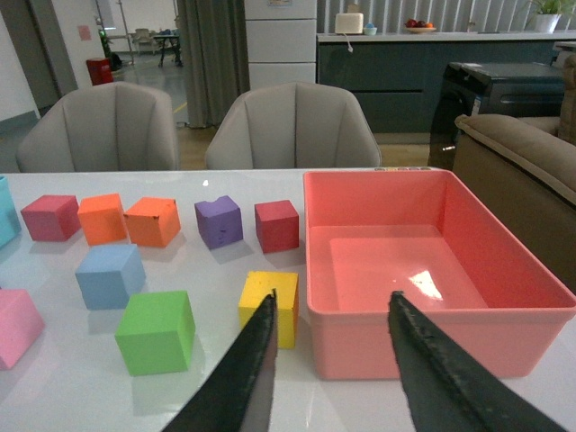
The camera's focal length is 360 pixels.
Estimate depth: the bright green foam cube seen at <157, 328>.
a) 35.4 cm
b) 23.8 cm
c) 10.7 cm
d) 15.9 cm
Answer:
a
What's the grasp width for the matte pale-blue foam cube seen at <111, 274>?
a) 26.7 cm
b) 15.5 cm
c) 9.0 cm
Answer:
c
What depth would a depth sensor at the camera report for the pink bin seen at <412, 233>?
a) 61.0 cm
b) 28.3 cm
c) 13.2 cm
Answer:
a
